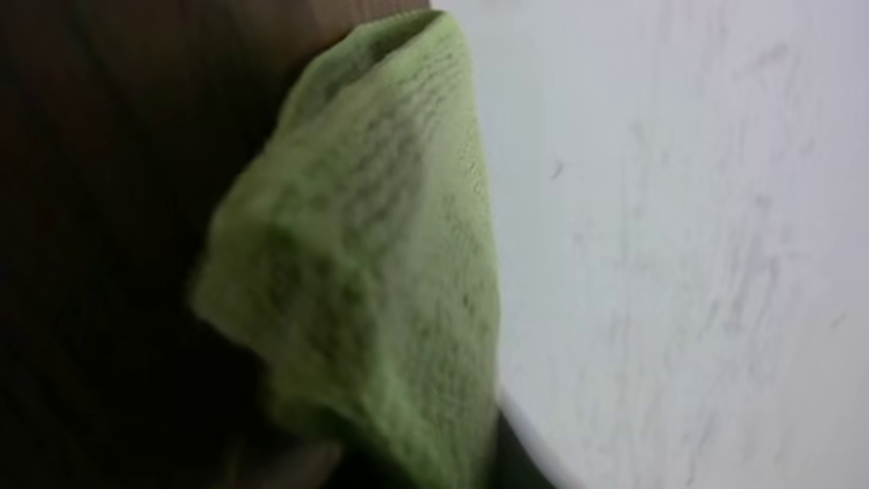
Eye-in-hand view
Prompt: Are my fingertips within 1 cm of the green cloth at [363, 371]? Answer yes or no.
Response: No.

